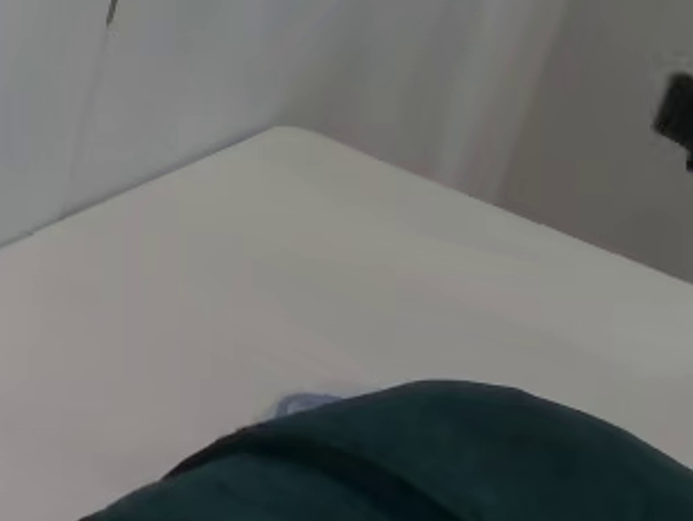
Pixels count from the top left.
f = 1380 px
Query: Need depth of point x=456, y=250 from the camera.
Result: 78 centimeters
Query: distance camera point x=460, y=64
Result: 125 centimeters
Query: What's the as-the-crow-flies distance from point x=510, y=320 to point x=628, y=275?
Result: 14 centimeters
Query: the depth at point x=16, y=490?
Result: 46 centimeters
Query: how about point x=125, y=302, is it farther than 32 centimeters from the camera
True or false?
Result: True
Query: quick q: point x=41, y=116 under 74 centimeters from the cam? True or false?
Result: True
